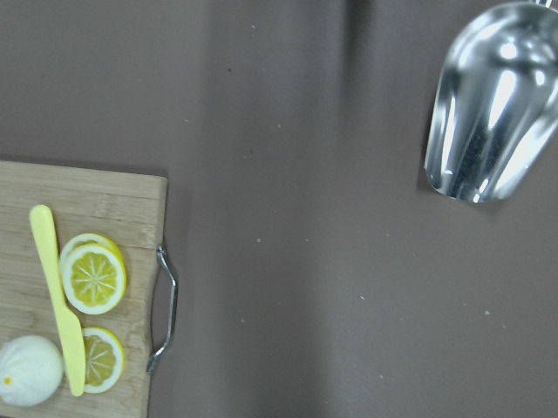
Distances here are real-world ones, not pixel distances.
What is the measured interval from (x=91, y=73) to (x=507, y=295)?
42.3 centimetres

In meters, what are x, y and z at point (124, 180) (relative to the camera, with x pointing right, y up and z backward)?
(-0.139, 0.024, -0.360)

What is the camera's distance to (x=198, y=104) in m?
0.369

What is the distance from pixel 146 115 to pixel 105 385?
24.6cm

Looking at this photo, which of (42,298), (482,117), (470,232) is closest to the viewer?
(482,117)

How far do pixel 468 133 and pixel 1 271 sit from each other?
1.409 ft

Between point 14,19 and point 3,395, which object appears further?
point 14,19

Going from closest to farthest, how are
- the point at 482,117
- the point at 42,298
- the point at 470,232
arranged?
the point at 482,117, the point at 470,232, the point at 42,298

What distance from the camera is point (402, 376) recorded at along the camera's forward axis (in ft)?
1.141

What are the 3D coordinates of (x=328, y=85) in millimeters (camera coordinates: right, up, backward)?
(42, 107, -354)

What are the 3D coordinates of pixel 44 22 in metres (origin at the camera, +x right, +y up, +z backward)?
(-0.228, 0.179, -0.387)

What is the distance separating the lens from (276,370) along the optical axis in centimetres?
36.1

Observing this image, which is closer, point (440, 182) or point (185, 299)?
point (440, 182)

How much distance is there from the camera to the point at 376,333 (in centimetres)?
35.0

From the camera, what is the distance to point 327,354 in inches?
14.00

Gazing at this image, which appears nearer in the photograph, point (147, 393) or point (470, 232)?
point (470, 232)

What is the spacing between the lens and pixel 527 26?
0.298 m

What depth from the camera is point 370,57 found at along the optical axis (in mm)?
349

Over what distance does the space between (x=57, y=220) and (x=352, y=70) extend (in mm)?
298

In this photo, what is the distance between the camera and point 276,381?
361 mm

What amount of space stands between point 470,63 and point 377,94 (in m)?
0.074

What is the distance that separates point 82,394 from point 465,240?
1.196 feet

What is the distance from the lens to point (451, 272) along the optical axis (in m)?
0.342
